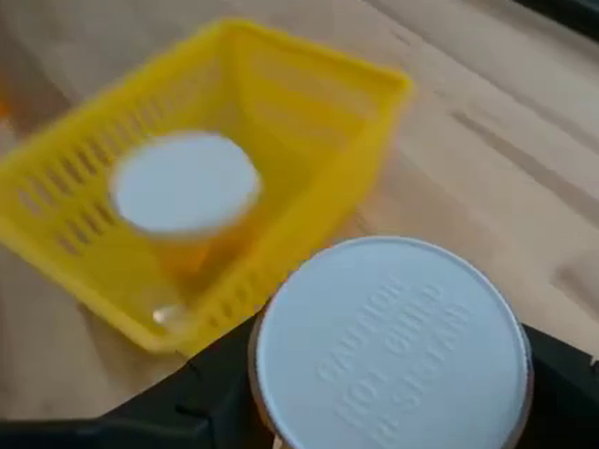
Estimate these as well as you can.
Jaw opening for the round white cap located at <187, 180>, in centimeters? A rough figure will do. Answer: 5 cm
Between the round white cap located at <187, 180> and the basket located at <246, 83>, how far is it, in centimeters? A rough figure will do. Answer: The distance is about 12 cm.
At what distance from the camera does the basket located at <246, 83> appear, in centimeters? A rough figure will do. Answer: The camera is 25 cm from the basket located at <246, 83>.
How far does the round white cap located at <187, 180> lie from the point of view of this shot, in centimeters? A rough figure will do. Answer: It's 15 cm away.
